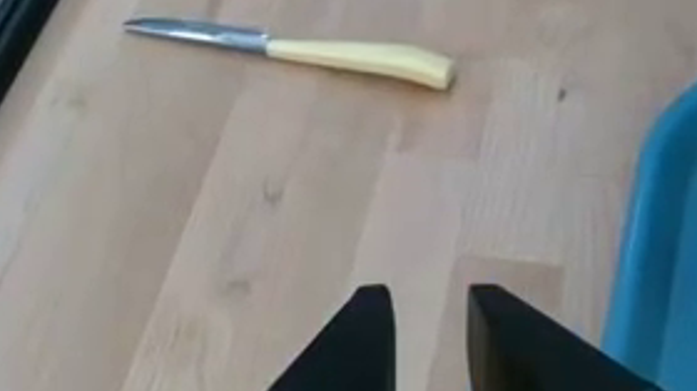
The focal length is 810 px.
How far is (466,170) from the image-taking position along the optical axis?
1.275 ft

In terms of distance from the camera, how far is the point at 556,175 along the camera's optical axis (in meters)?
0.376

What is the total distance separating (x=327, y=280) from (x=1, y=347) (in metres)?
0.171

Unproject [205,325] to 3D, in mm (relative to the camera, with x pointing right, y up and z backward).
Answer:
(-68, -61, -384)

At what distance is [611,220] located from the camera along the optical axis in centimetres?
35.8

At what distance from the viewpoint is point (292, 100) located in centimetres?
43.7

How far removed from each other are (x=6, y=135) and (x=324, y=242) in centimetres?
22.1

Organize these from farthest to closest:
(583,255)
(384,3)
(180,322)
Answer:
(384,3) > (180,322) > (583,255)

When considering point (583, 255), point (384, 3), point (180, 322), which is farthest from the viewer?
point (384, 3)

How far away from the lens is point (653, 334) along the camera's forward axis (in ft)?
1.066

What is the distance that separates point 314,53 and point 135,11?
13.8 centimetres

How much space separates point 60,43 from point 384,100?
224 mm

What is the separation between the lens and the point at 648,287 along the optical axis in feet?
1.076

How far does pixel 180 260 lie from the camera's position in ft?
1.330

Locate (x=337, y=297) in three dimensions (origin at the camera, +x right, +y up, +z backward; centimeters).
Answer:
(-0.5, -4.7, -37.4)

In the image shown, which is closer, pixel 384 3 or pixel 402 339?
pixel 402 339

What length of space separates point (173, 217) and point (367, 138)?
0.109 m

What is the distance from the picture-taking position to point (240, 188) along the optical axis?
41.8 cm

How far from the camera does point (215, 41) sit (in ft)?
1.543

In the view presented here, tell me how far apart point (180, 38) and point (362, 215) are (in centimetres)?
17.4

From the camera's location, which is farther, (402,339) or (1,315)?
(1,315)

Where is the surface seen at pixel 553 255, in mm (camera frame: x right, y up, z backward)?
(90, -26, -357)

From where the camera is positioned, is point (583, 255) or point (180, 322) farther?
point (180, 322)
